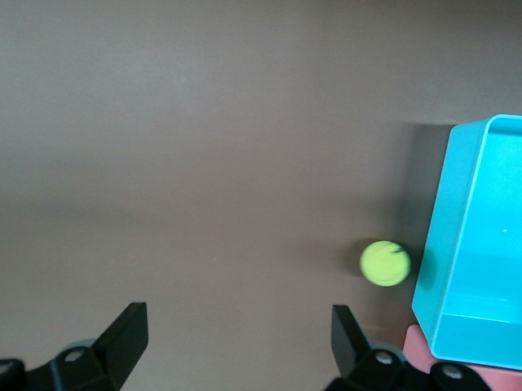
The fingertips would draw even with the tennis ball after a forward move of 27 cm.
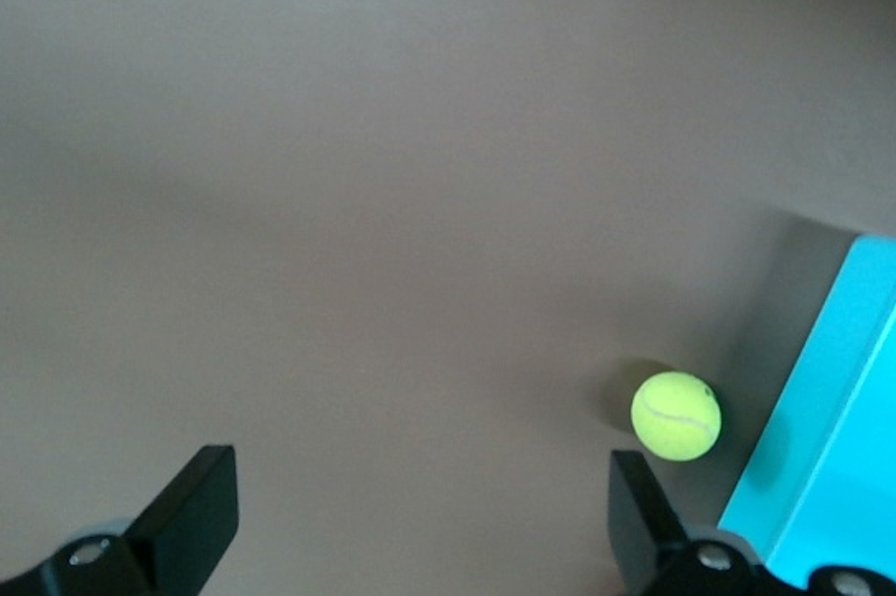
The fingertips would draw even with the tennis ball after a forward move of 29 cm.
